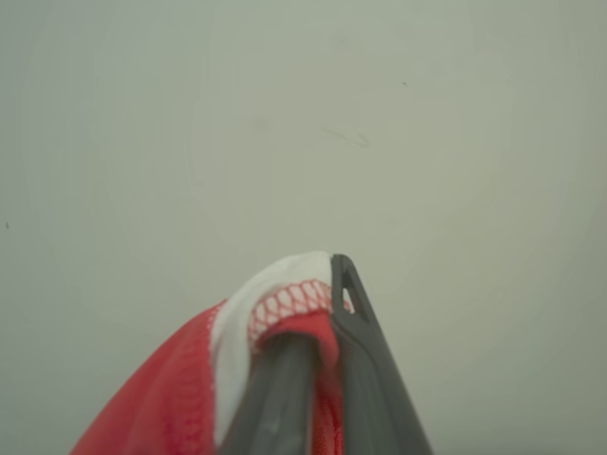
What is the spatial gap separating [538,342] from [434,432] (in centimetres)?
27.4

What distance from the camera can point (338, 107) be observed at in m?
0.510

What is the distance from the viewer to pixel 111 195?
520mm

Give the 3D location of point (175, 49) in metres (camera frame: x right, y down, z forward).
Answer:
(-0.162, -0.225, 0.494)

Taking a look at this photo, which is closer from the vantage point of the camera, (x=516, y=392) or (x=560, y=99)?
(x=560, y=99)

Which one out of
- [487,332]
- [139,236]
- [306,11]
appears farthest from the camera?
[487,332]

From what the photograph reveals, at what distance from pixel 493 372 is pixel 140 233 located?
672mm

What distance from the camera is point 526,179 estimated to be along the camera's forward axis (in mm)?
533

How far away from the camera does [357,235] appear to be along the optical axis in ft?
1.904

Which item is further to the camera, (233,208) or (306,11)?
(233,208)

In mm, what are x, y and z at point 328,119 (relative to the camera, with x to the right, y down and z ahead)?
(35, -150, 519)

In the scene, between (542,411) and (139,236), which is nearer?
(139,236)

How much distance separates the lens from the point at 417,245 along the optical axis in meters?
0.599

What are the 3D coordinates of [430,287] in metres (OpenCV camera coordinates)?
(0.222, 0.105, 0.616)

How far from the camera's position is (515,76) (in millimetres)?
498

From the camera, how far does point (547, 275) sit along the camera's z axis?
2.010 ft

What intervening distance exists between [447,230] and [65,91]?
1.893 feet

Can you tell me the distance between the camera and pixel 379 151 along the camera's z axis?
0.527 metres

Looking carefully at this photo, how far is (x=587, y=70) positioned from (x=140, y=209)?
670mm

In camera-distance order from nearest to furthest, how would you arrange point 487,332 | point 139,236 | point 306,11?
point 306,11, point 139,236, point 487,332

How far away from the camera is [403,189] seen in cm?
57.0

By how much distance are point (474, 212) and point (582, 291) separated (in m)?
0.259

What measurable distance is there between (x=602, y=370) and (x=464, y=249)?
431mm
